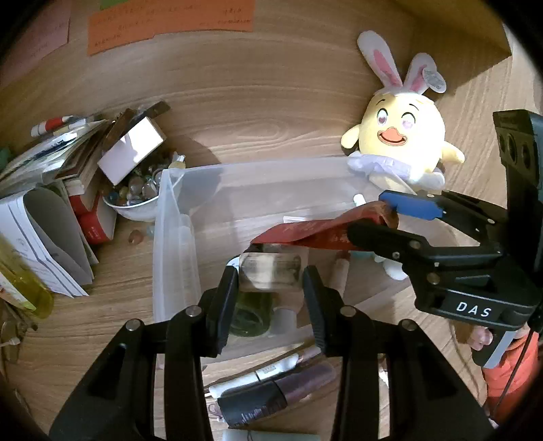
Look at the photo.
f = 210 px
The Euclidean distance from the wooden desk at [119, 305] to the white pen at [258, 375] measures 14.6 cm.
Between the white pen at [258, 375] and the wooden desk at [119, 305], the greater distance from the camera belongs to the wooden desk.
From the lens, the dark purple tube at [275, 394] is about 10.4 cm away.
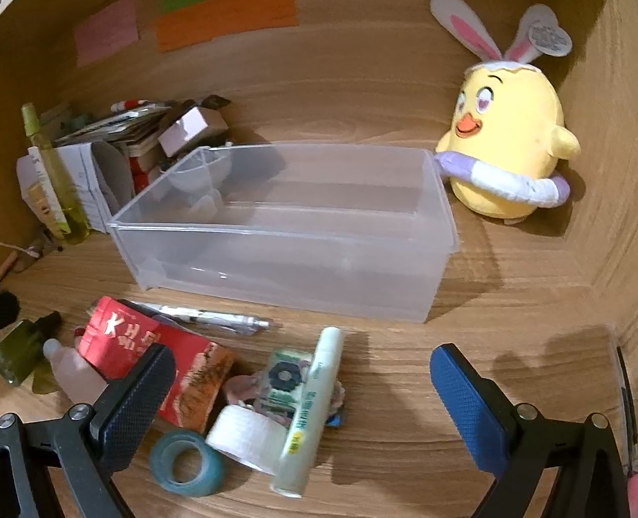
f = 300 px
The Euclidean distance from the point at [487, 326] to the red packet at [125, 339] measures 26.5 cm.
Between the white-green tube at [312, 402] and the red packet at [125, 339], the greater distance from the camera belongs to the red packet.
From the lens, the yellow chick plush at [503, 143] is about 22.9 cm away.
